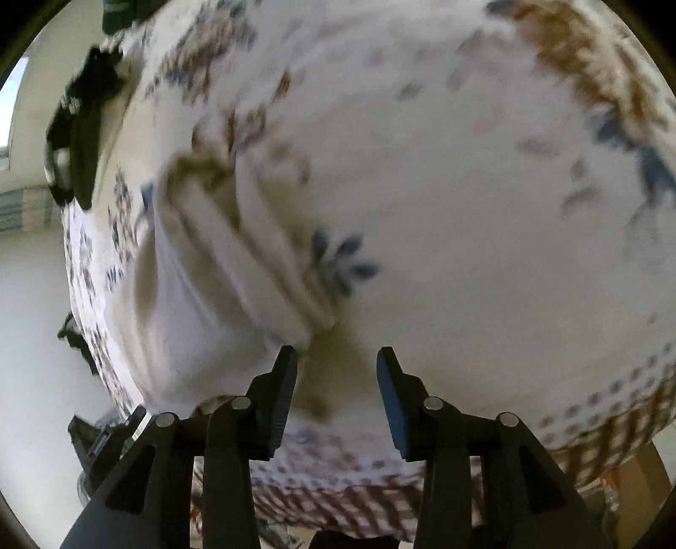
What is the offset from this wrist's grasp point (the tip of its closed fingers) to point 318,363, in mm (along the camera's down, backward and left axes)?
(19, -48, 14)

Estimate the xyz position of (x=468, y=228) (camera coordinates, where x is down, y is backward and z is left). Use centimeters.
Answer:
(-3.0, -12.4, -7.0)

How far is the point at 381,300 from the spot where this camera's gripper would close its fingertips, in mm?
43

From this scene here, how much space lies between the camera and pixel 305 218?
0.540ft

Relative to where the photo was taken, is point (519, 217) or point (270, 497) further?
point (270, 497)

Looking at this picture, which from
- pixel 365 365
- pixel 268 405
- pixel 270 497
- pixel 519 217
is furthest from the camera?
pixel 270 497

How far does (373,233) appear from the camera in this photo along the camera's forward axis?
0.147 m

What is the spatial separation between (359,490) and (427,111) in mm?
303

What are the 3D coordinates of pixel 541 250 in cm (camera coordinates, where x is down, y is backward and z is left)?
(-1.9, -10.8, -11.1)

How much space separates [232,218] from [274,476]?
275mm

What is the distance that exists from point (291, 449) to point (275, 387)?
0.169 meters

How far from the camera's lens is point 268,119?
0.546 ft

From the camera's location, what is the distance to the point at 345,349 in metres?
0.166

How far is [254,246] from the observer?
0.168m

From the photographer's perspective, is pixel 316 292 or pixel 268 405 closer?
pixel 268 405

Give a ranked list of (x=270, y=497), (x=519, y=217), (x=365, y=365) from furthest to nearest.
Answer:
1. (x=270, y=497)
2. (x=365, y=365)
3. (x=519, y=217)

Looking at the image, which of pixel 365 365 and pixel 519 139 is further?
pixel 365 365

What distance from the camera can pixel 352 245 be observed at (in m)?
0.153

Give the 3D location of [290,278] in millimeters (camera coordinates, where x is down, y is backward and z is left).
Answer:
(-4, -163, 30)

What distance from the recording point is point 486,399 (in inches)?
5.23

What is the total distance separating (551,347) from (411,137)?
0.149m

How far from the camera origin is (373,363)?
0.159 meters

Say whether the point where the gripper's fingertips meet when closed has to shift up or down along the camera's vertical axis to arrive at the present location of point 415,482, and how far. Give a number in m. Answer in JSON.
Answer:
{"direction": "down", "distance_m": 0.127}

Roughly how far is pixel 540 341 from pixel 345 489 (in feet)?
0.703

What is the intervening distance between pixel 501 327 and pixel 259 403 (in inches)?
5.07

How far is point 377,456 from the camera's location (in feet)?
0.562

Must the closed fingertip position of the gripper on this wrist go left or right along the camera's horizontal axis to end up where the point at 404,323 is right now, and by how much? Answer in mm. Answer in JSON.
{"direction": "right", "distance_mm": 38}
